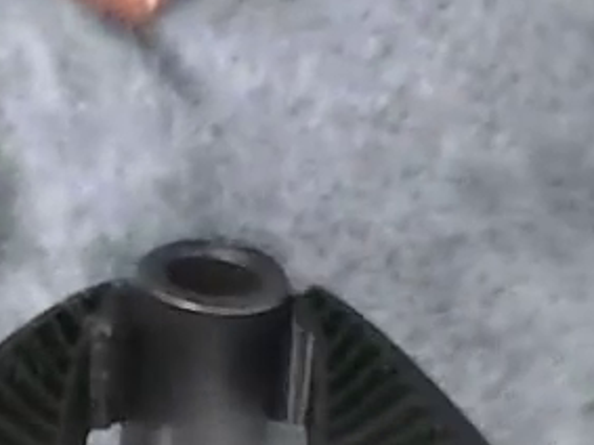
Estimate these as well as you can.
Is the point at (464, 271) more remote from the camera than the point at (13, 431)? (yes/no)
Yes
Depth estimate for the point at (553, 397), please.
The point at (553, 397) sits about 139 mm away.
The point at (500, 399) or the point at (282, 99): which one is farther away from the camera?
It's the point at (500, 399).
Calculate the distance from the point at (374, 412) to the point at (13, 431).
Best guess: 37 mm.
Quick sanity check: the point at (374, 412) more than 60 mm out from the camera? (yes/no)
Yes
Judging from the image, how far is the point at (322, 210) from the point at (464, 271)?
Around 21 mm, point to point.
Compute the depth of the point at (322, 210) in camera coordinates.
123 mm from the camera.
